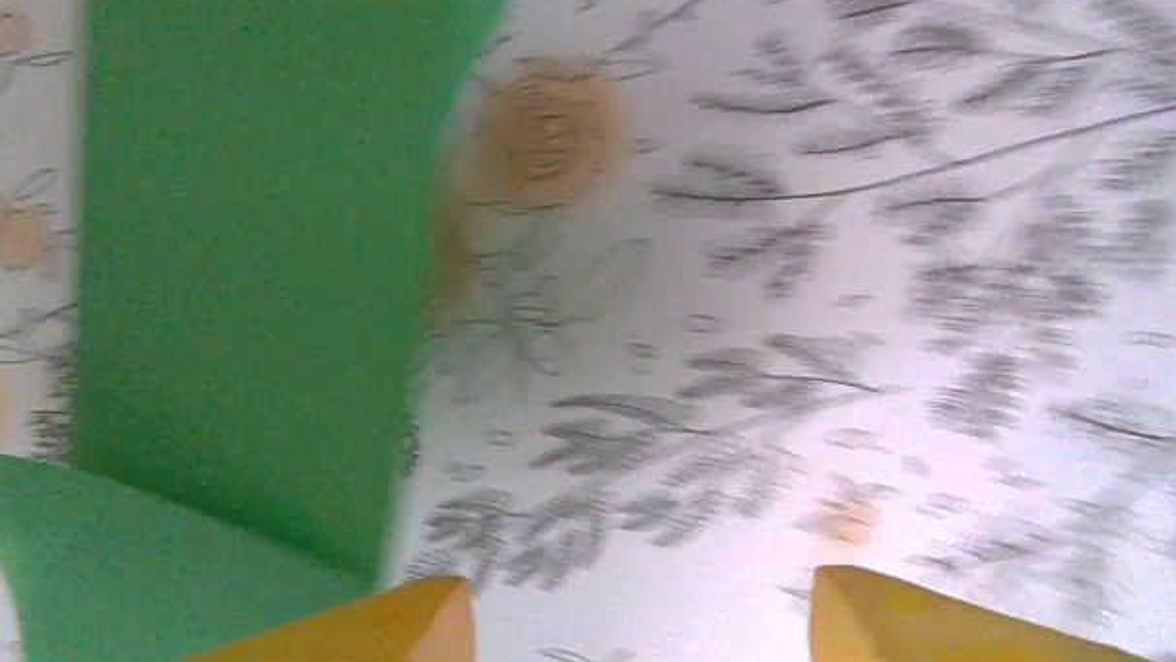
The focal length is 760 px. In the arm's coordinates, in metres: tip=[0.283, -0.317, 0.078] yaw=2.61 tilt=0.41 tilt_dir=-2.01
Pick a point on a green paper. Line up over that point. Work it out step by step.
Green paper: at (255, 214)
Spot straight below the gripper: (651, 486)
Error right in the image: about -0.081 m
Error up in the image: about 0.057 m
Image right, in the arm's axes = (cos(yaw), sin(yaw)) = (cos(2.61), sin(2.61)) = (-0.862, 0.507)
Image up, in the arm's axes = (-sin(yaw), cos(yaw)) = (-0.507, -0.862)
Move = error right * image right + error up * image up = -0.081 * (-0.862, 0.507) + 0.057 * (-0.507, -0.862) = (0.041, -0.090) m
New position = tip + move = (0.283, -0.317) + (0.041, -0.090) = (0.324, -0.407) m
Distance to move = sqrt(0.041^2 + (-0.090)^2) = 0.099 m
Lined up already (within 0.02 m)? 0.099 >= 0.02, so no
